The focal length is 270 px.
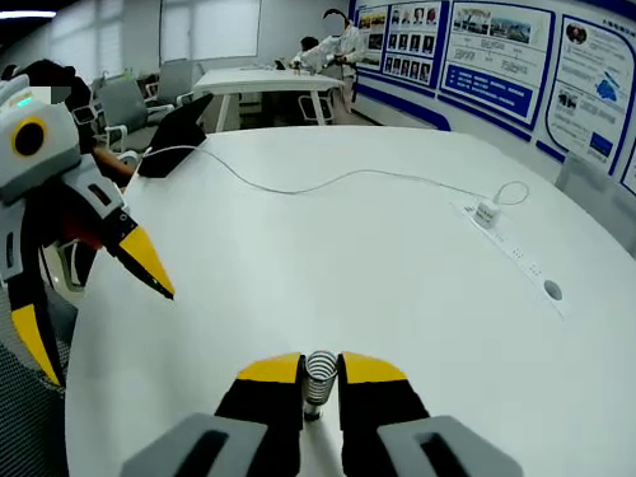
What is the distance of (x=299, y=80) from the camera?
179.8 centimetres

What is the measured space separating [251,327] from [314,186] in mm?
272

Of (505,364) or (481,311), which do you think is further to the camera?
(481,311)

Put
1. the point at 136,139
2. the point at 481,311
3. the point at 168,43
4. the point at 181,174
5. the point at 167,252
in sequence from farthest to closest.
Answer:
the point at 168,43
the point at 136,139
the point at 181,174
the point at 167,252
the point at 481,311

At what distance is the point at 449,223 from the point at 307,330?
284 mm

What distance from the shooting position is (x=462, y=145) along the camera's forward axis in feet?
2.489

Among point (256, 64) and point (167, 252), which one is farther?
point (256, 64)

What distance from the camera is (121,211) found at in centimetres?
14.2

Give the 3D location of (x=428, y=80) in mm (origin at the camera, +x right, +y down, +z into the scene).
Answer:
(1202, -1719, 2396)

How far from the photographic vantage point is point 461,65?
1.910 metres

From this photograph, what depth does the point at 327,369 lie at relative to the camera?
0.117 metres

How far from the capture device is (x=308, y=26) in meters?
3.472

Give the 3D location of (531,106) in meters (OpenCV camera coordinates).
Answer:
(1.641, -1.003, 1.391)

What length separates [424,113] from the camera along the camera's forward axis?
2626 mm

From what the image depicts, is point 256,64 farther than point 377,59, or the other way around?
point 256,64

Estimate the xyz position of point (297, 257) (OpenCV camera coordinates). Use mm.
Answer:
(-24, 22, 302)

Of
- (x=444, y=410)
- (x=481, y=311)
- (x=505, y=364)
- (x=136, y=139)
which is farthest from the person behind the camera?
(x=136, y=139)

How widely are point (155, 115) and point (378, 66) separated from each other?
9.707 ft

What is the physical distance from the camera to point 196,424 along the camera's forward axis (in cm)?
5.0

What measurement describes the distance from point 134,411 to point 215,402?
74mm

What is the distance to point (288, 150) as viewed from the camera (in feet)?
1.814

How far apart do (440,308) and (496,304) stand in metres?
0.081

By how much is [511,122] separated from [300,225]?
224.6 cm
